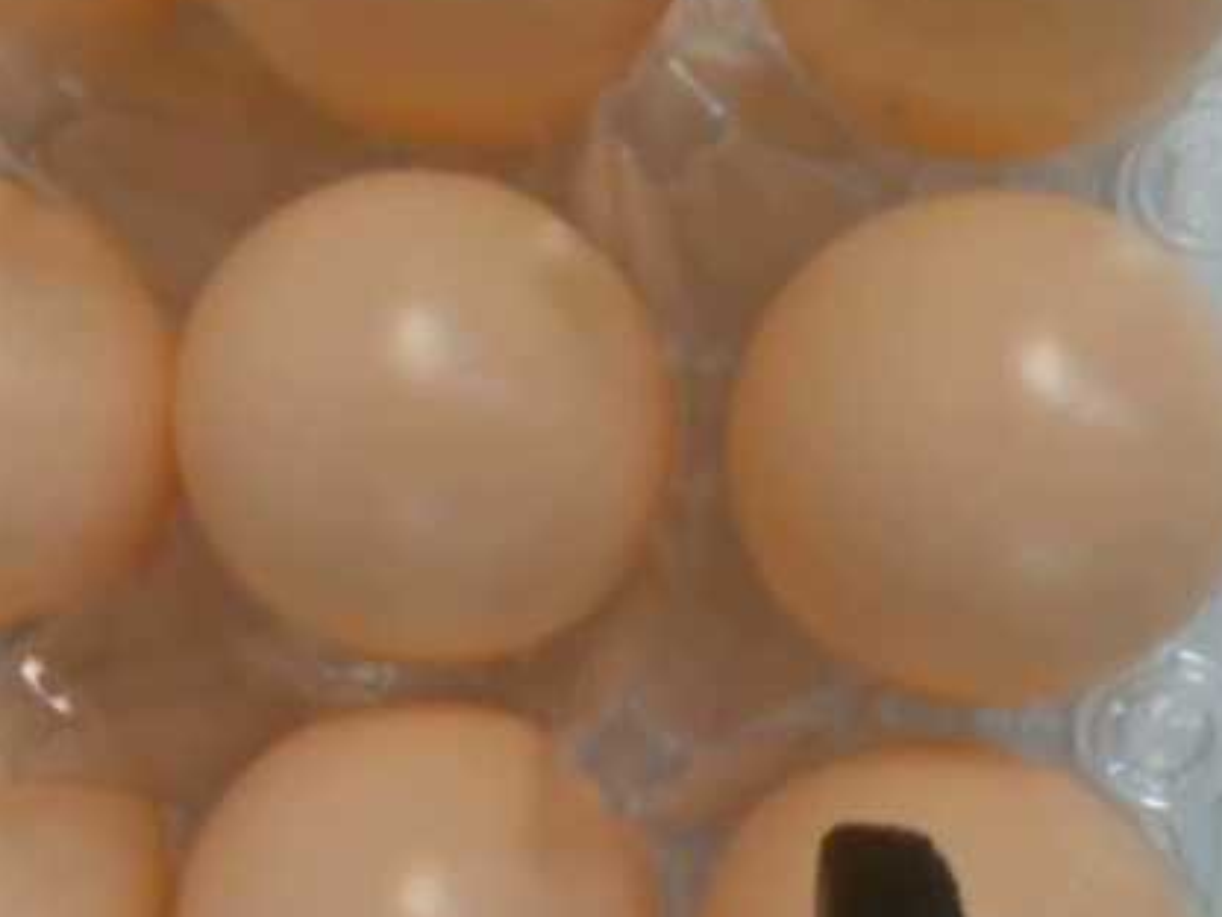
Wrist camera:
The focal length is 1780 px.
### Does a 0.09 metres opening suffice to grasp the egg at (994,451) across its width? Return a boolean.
true

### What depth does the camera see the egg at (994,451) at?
14.9 centimetres or so.

